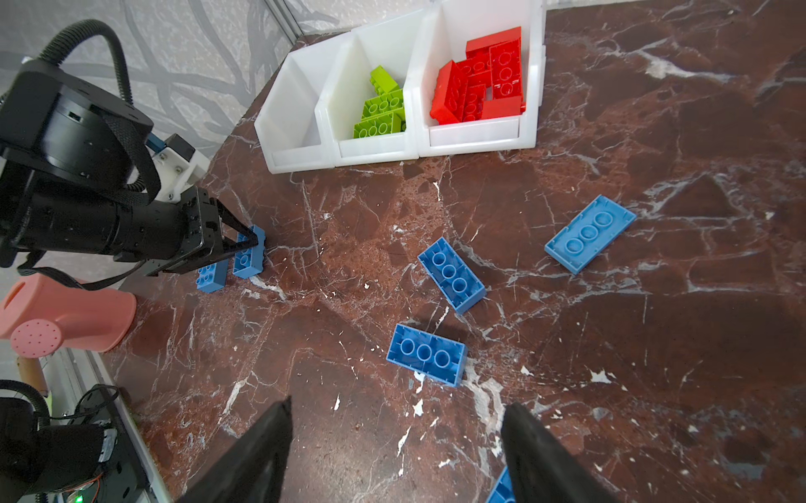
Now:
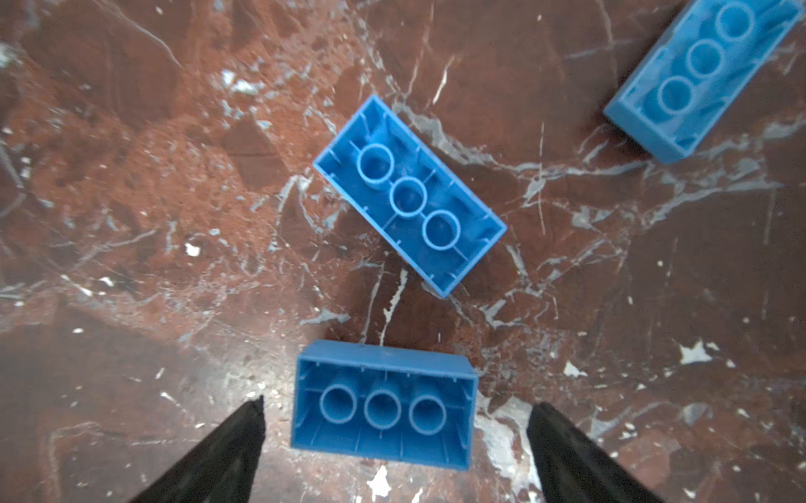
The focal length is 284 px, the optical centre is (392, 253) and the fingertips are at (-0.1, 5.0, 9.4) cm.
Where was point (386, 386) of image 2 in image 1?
[427, 343]
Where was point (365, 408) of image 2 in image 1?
[417, 351]
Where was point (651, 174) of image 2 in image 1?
[573, 280]
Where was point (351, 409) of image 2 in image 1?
[412, 350]
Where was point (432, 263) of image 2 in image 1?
[454, 298]
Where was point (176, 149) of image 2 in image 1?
[371, 249]
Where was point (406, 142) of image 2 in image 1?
[452, 253]
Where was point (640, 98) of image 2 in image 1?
[556, 245]
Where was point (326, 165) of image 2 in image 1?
[421, 258]
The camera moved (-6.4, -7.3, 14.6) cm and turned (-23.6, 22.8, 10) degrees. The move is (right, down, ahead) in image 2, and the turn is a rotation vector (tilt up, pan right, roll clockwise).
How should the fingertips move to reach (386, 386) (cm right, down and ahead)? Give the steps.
Match in image 1: (427, 343)
Lens distortion: small
Without the rotation = (427, 343) rotated by (23.6, -22.8, -10) degrees = (316, 226)
Disparity in y = 226 - 386 = -160 px
Pixels from centre = 226 - 253 = -27 px
Depth = (focal length * move down - pixels from centre * move ahead) / disparity = (284 * (-7.3) - (-27) * 14.6) / (-160) = (-2073.2 - (-394.2)) / (-160) = -1679 / (-160) = 10.5 cm
Right of the camera ≈ -0.2 cm
Down from the camera ≈ 4.6 cm
Offset = (right, down, depth) - fingertips = (-0.2, 4.6, 10.5) - (-0.1, 5.0, 9.4) = (-0.1, -0.4, 1.1) cm
Between the fingers? maybe
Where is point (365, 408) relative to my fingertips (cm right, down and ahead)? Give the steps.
Match in image 1: (417, 351)
Lens distortion: small
Without the rotation = (417, 351) rotated by (23.6, -22.8, -10) degrees = (308, 235)
Disparity in y = 235 - 408 = -173 px
Pixels from centre = 235 - 253 = -18 px
Depth = (focal length * move down - pixels from centre * move ahead) / disparity = (284 * (-7.3) - (-18) * 14.6) / (-173) = (-2073.2 - (-262.8)) / (-173) = -1810.4 / (-173) = 10.5 cm
Right of the camera ≈ -1.0 cm
Down from the camera ≈ 5.4 cm
Offset = (right, down, depth) - fingertips = (-1.0, 5.4, 10.5) - (-0.1, 5.0, 9.4) = (-0.9, 0.4, 1.1) cm
Between the fingers? maybe
